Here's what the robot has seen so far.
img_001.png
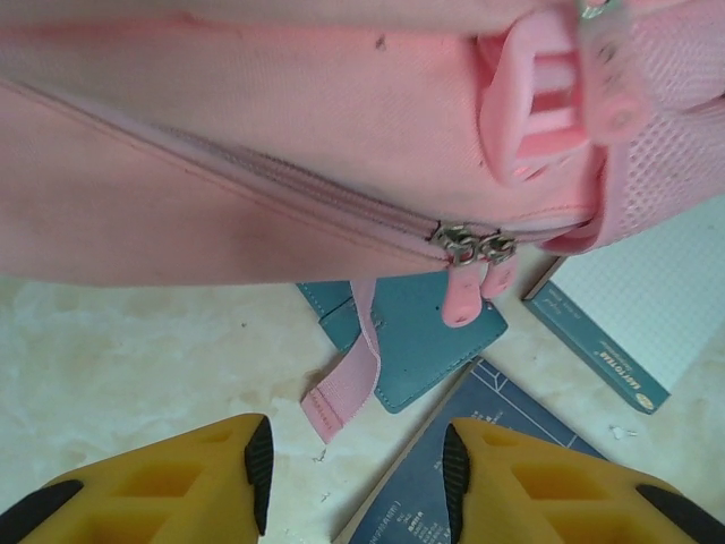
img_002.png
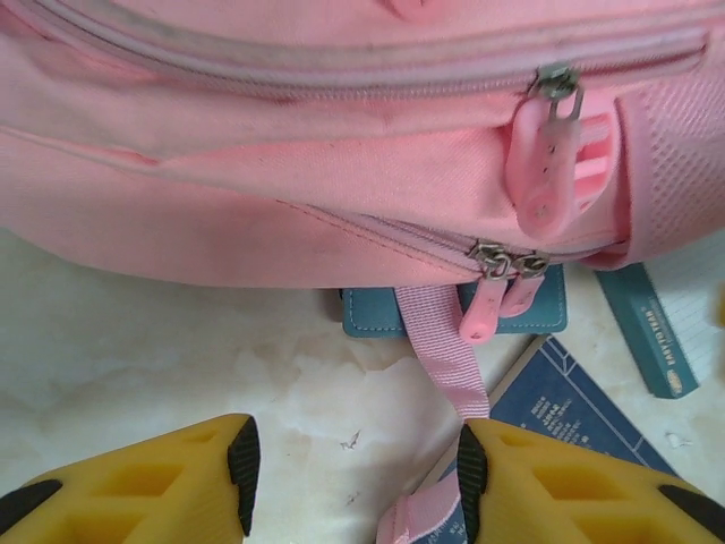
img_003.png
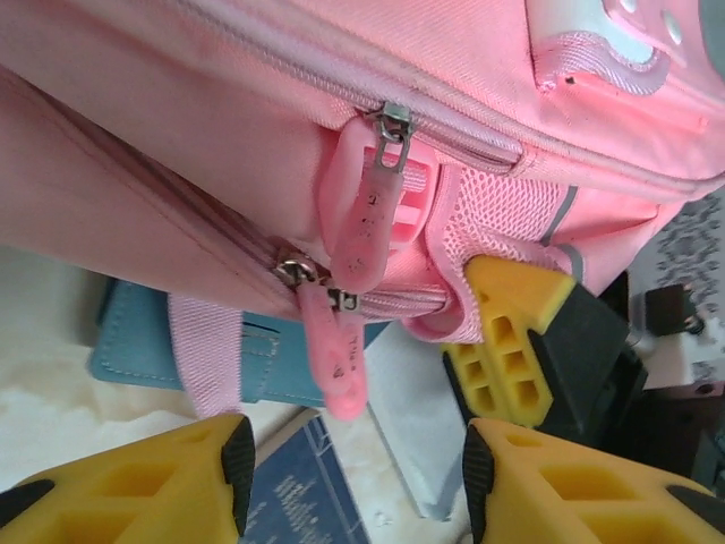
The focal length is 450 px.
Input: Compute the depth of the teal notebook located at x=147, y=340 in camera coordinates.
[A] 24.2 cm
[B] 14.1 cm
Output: [B] 14.1 cm
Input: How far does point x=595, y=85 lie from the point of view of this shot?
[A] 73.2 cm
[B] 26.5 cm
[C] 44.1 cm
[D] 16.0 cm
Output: [D] 16.0 cm
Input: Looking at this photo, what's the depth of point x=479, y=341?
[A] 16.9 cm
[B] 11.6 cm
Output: [A] 16.9 cm
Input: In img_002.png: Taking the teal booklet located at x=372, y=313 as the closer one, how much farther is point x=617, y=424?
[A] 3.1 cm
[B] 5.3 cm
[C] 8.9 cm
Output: [A] 3.1 cm
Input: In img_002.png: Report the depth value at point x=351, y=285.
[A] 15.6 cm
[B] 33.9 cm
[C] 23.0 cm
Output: [A] 15.6 cm
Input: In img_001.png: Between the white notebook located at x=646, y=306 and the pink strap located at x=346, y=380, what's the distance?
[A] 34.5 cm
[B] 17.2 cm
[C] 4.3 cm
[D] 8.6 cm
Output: [B] 17.2 cm
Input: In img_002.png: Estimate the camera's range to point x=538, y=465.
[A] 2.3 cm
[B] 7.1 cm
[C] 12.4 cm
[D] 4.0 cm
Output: [B] 7.1 cm
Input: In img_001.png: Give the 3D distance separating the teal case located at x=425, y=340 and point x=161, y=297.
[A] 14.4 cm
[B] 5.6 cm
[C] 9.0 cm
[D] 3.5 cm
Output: [A] 14.4 cm
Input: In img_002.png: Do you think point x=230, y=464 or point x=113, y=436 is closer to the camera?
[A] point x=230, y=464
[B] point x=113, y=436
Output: [A] point x=230, y=464
